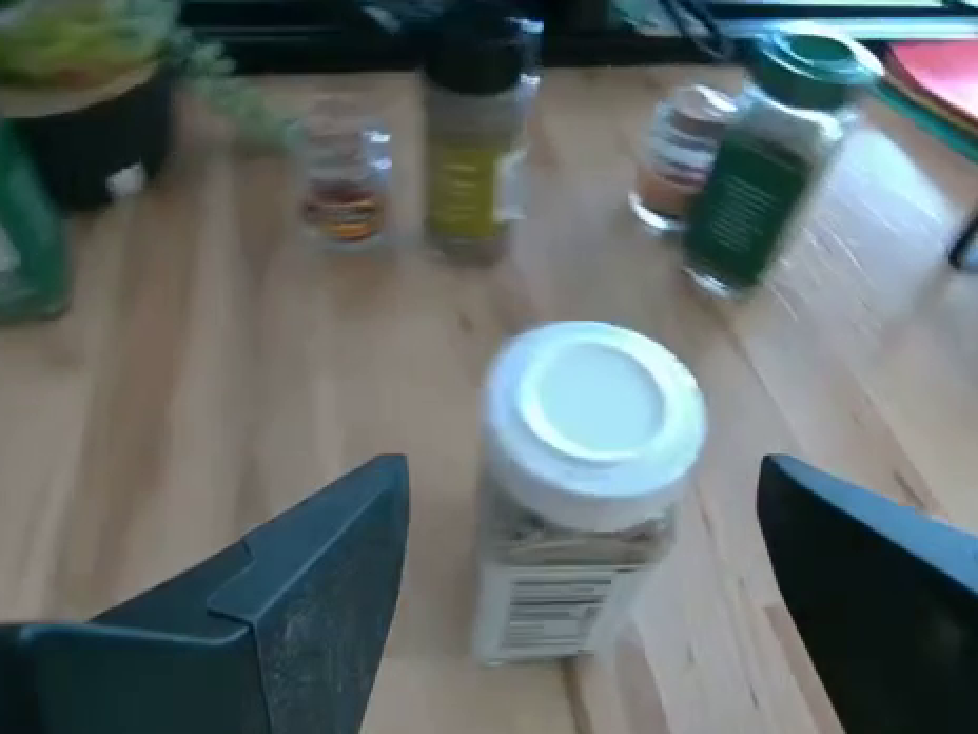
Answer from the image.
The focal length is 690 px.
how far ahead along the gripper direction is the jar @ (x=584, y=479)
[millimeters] 16
